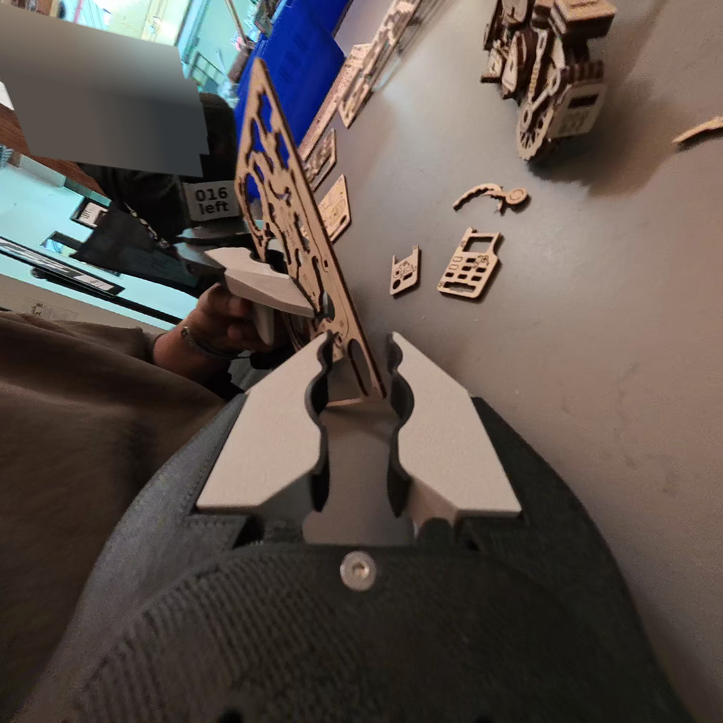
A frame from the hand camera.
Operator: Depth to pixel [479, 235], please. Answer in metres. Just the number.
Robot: 0.156
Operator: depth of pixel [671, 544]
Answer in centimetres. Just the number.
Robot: 7.8
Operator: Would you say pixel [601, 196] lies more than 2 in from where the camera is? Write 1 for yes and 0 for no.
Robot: 1
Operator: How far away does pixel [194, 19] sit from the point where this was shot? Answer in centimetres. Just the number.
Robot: 404.1
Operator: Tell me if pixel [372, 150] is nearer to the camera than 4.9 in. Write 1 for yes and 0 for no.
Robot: 0
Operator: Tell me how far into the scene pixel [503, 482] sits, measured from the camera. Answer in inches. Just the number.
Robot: 2.7
